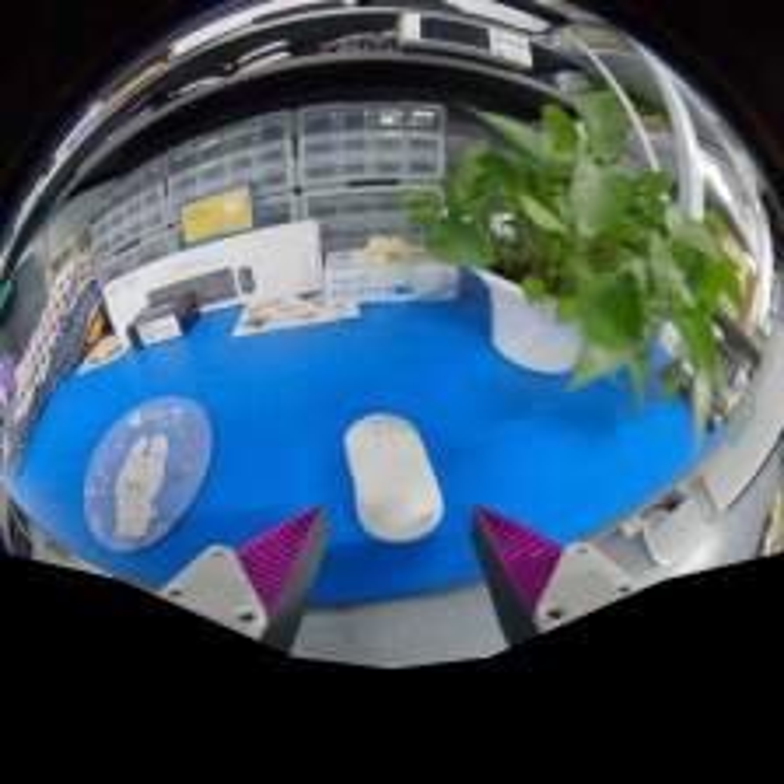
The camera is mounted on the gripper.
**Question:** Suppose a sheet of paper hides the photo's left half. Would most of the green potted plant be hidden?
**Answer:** no

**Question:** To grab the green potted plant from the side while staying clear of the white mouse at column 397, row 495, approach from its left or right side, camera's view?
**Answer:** right

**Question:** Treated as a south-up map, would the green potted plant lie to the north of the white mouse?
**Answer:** no

